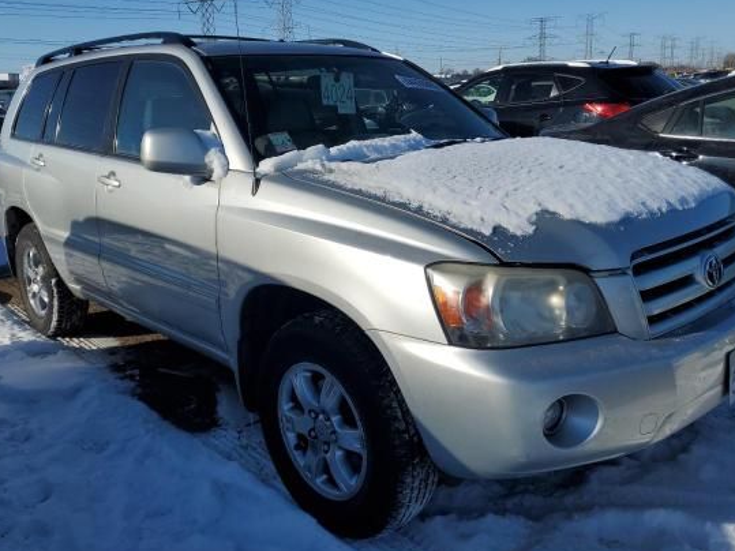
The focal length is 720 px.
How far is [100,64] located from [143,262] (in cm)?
130

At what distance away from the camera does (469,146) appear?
3.06m

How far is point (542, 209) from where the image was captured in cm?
222

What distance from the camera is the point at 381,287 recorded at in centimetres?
212

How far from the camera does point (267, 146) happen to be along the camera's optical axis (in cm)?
280

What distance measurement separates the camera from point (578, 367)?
6.46 ft

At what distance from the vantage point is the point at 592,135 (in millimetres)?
5083

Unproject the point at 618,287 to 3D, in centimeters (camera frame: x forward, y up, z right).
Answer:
(207, -3, 72)

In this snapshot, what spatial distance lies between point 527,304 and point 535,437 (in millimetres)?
364

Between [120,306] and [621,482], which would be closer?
[621,482]

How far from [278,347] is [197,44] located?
1550 mm

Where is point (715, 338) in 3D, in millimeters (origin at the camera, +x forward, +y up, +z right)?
(2202, -193, 1059)

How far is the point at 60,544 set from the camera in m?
2.40

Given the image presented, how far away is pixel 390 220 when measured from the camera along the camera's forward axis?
217 centimetres

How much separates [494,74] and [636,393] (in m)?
7.13

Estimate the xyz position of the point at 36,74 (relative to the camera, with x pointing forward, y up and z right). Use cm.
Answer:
(453, 129, -212)

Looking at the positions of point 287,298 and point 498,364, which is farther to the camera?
point 287,298

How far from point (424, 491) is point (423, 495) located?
0.02m

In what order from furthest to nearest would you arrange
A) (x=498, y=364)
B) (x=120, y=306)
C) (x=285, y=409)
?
(x=120, y=306)
(x=285, y=409)
(x=498, y=364)

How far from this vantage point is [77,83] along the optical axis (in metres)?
4.00

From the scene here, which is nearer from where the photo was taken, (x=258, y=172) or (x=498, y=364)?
(x=498, y=364)

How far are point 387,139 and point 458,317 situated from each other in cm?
123

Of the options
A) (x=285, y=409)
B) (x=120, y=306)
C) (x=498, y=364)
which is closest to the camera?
(x=498, y=364)
